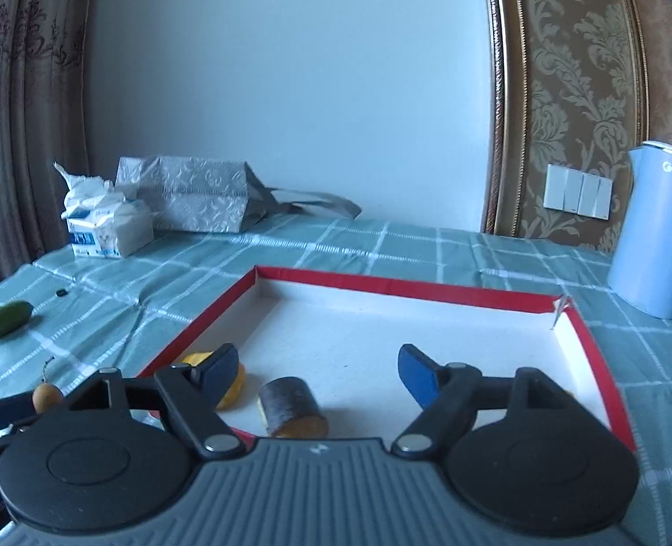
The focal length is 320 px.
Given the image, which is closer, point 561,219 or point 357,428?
point 357,428

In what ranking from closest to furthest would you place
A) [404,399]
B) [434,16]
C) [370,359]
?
[404,399]
[370,359]
[434,16]

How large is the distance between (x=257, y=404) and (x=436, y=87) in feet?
2.192

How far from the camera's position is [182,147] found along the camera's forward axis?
0.800 m

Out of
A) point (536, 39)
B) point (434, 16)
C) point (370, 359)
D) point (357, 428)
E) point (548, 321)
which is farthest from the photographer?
point (434, 16)

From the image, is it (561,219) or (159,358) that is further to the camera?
(561,219)

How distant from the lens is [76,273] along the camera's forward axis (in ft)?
1.220

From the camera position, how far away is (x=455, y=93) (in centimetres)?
58.1

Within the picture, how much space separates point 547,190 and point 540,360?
1.554 feet

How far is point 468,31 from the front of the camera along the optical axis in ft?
1.673

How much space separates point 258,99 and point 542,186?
0.671 m

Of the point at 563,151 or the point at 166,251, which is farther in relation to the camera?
the point at 563,151

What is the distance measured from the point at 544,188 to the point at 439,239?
0.283 metres

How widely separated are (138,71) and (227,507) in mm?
1119

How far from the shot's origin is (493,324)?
284 millimetres

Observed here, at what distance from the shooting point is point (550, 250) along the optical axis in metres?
0.491

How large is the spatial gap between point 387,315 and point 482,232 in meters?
0.424

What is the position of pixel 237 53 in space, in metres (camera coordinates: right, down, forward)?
(-0.240, -0.553, 0.664)

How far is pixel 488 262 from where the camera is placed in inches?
17.15

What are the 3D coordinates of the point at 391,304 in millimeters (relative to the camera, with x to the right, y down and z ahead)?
(52, 29, 307)

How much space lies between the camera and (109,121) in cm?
81.9

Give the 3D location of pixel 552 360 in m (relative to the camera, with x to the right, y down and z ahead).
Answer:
(0.192, 0.077, 0.236)

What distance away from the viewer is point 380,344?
26.8 centimetres
